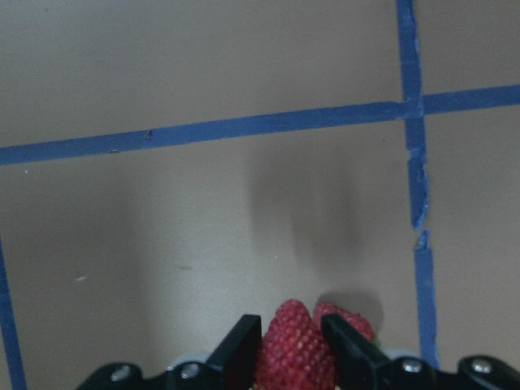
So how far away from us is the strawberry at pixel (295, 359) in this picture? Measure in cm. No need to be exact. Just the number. 13
